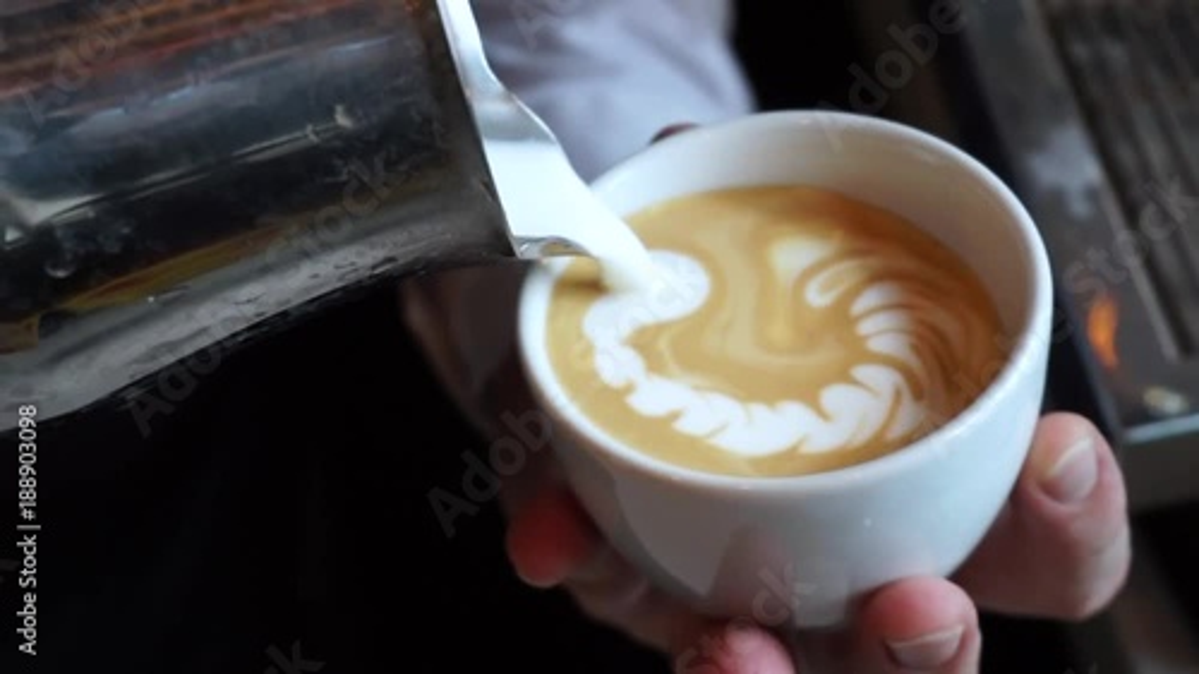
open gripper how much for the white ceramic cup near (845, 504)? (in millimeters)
100

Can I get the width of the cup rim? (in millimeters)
99

